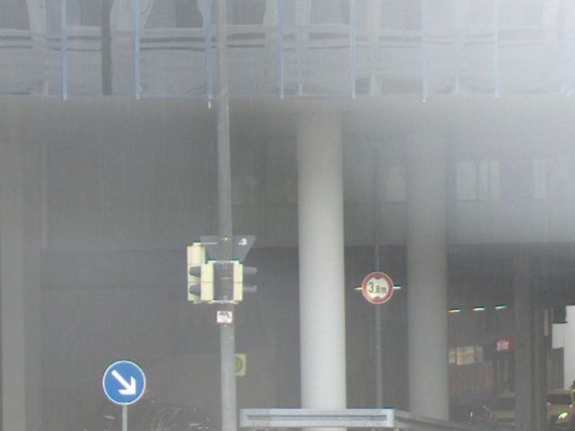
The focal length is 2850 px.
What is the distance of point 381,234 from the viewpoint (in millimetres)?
58789

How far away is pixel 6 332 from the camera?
5905 cm

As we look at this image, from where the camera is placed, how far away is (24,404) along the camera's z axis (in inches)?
2358

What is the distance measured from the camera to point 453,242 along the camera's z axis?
2262 inches

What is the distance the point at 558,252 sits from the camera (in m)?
67.0

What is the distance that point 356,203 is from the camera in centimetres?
5018

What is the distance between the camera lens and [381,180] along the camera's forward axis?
58781 mm

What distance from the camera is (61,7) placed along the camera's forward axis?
151 feet
